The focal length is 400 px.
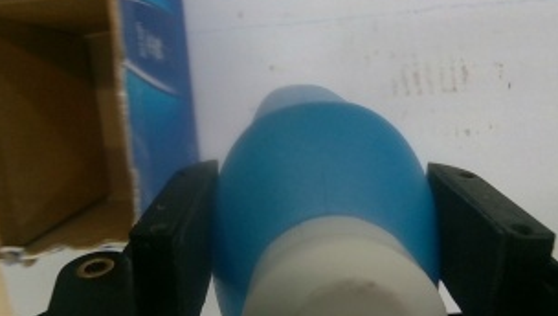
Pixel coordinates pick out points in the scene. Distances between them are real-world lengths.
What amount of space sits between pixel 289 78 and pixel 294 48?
2.7 centimetres

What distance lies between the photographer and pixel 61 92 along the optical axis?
1.050 ft

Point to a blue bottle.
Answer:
(325, 171)

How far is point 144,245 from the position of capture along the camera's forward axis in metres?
0.071

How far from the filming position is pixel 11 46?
0.874 ft

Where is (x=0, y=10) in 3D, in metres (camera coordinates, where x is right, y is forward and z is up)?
(-0.165, 0.238, 0.088)

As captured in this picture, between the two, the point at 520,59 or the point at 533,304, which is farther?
the point at 520,59

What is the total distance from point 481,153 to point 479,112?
0.038 metres

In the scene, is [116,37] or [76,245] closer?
[116,37]

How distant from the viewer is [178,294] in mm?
73

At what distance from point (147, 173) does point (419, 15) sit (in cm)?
27.4

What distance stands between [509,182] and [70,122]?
15.54 inches

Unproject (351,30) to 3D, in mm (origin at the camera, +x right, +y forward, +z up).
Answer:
(66, 362, 116)

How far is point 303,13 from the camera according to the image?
36.3 cm

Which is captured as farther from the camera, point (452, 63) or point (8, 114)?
point (452, 63)

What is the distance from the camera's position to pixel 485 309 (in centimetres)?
7.6

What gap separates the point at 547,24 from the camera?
35.6 cm

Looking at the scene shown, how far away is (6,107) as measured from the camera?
256mm
